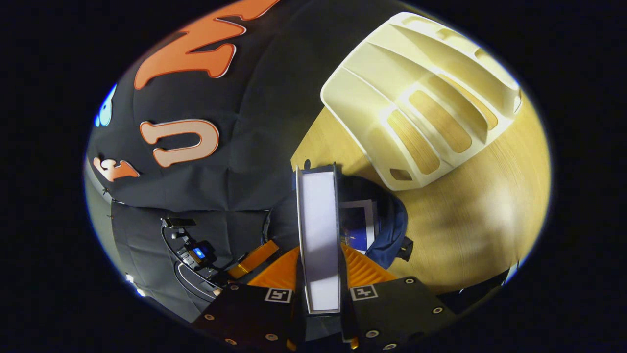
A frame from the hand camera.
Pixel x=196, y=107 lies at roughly 0.311 m from the camera.
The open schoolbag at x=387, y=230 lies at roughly 0.307 m from the camera.
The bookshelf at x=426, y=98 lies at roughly 0.230 m from the camera.
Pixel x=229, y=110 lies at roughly 0.392 m from the camera.
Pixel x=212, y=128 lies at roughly 0.422 m from the camera.
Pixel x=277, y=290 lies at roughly 0.064 m from the camera.
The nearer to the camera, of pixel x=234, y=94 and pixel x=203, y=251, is pixel x=203, y=251.
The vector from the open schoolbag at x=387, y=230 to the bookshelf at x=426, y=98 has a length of 0.341 m.
